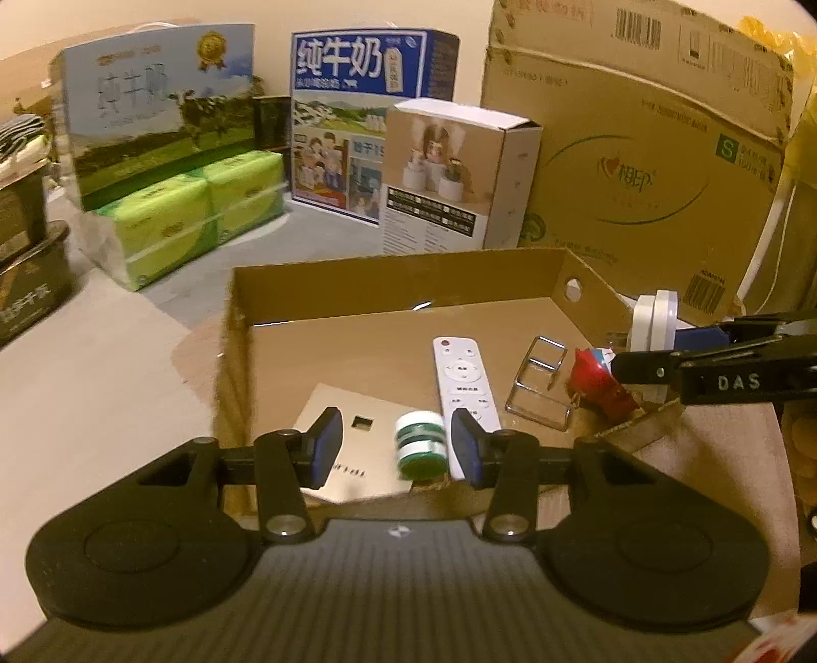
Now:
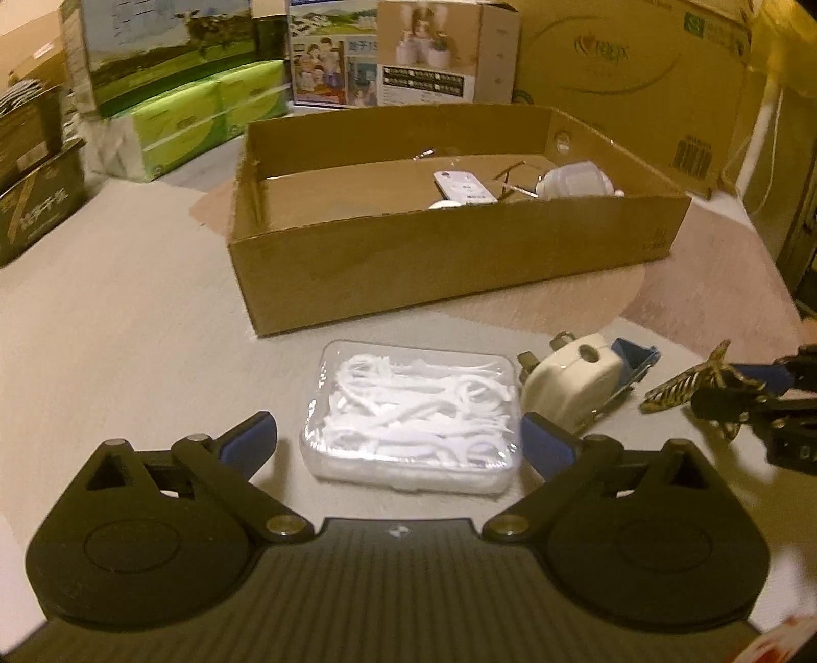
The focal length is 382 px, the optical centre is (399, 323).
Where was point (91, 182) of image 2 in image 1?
[77, 268]
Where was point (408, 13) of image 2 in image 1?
[420, 129]
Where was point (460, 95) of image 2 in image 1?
[469, 234]
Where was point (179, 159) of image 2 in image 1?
[165, 269]
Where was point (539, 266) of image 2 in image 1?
hidden
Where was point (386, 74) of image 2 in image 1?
[390, 196]
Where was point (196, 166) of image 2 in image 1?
[182, 280]
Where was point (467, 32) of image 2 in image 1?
[485, 164]
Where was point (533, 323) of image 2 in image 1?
hidden
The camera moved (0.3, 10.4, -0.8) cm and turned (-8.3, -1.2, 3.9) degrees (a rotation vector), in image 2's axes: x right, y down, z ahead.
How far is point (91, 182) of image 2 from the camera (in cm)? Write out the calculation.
In image 1: (77, 268)
Lens distortion: too large to triangulate
Depth by eye: about 40.3 cm
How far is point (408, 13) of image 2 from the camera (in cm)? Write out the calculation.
In image 1: (420, 129)
Lens distortion: too large to triangulate
Depth by eye: about 31.9 cm
